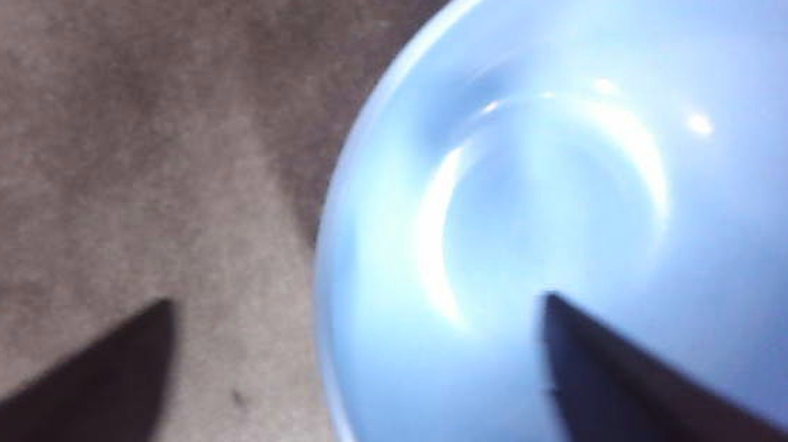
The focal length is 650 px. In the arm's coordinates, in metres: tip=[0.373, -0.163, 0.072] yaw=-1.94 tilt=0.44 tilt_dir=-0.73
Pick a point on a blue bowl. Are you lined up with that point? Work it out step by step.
Blue bowl: at (578, 201)
Going straight down, the gripper lands at: (360, 307)
Gap right in the image ≈ 0.061 m
Gap up in the image ≈ 0.019 m
Image right, in the arm's axes = (cos(yaw), sin(yaw)) = (cos(-1.94), sin(-1.94)) = (-0.361, -0.933)
Image up, in the arm's axes = (-sin(yaw), cos(yaw)) = (0.933, -0.361)
Move = gap right × image right + gap up × image up = 0.061 × (-0.361, -0.933) + 0.019 × (0.933, -0.361) = (-0.004, -0.064) m
Goal = tip + move = (0.373, -0.163) + (-0.004, -0.064) = (0.369, -0.227) m
Length of the move = √((-0.004)² + (-0.064)²) = 0.064 m
Lined up (within 0.02 m)? 0.064 ≥ 0.02, so no
